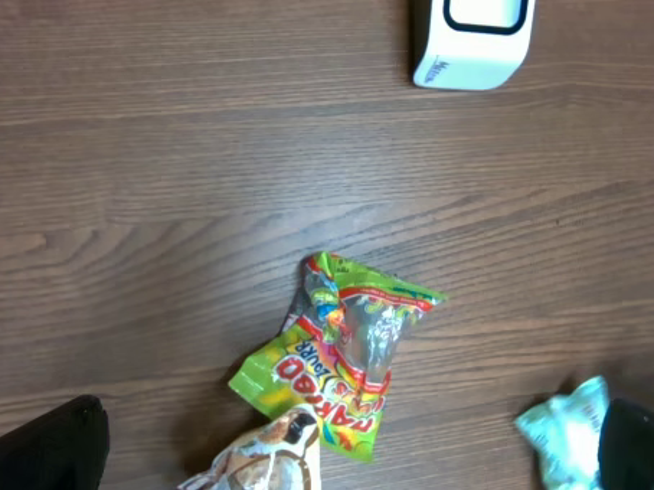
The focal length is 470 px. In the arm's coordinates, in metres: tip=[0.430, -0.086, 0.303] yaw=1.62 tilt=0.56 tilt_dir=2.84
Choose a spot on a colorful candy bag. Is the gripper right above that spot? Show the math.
Colorful candy bag: at (321, 366)
Spot straight below the gripper: (269, 320)
Gap right in the image ≈ 0.039 m
Gap up in the image ≈ -0.033 m
Image right, in the arm's axes = (cos(yaw), sin(yaw)) = (cos(1.62), sin(1.62)) = (-0.049, 0.999)
Image up, in the arm's axes = (-sin(yaw), cos(yaw)) = (-0.999, -0.049)
Move = gap right × image right + gap up × image up = 0.039 × (-0.049, 0.999) + (-0.033) × (-0.999, -0.049) = (0.031, 0.041) m
Target = tip + move = (0.430, -0.086) + (0.031, 0.041) = (0.461, -0.045) m
Distance to move = √(0.031² + 0.041²) = 0.051 m
Lined up (within 0.02 m)? 0.051 ≥ 0.02, so no
